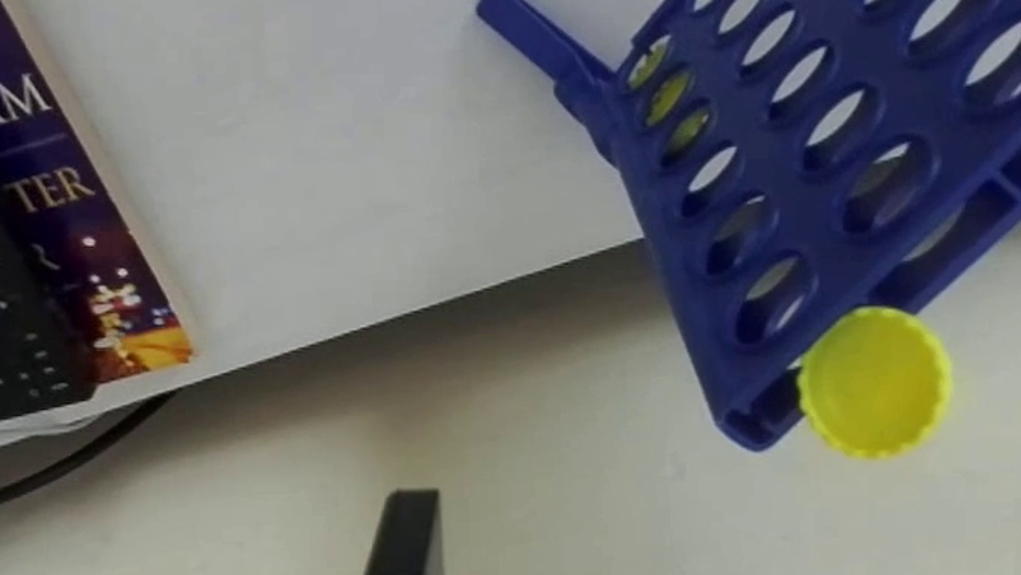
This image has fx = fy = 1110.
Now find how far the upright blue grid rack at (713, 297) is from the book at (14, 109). roughly 11.0 inches
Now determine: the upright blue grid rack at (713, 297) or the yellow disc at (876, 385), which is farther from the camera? The upright blue grid rack, I'd say.
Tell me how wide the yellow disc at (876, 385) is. About 1.2 inches across.
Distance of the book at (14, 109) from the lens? I'd estimate 15.9 inches.
